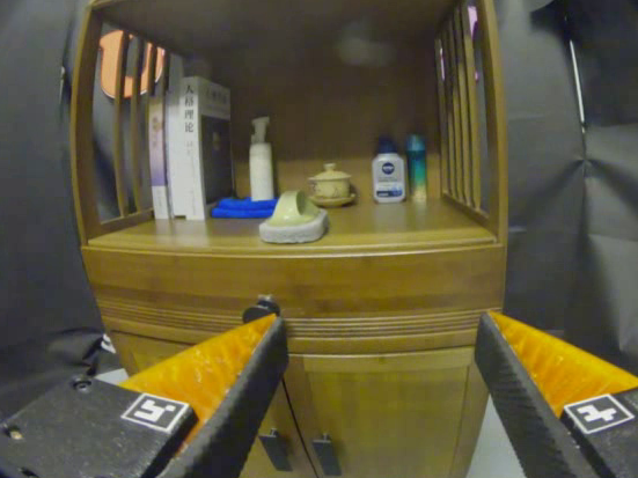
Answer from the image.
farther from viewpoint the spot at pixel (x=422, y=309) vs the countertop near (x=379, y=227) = The countertop near (x=379, y=227)
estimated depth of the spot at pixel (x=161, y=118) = 57.3cm
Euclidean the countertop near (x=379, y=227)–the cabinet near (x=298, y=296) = 15.9cm
